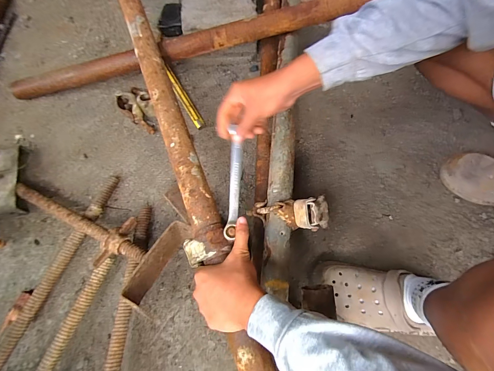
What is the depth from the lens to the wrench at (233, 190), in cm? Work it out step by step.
Edges: (235, 126), (229, 241)
Real size across the view ≈ 18.4 cm
Apparent size = √((235 - 229)² + (241 - 126)²) = 115 px
Focal length ≈ 270 px
Distance = focal length · real size / apparent size = 270 · 18.4 / 115 = 43.2 cm
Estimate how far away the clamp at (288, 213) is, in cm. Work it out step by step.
Edges: (248, 215), (328, 206)
Real size across the view ≈ 13.9 cm
Apparent size = √((328 - 248)² + (215 - 206)²) = 81 px
Distance = focal length · real size / apparent size = 270 · 13.9 / 81 = 46.3 cm
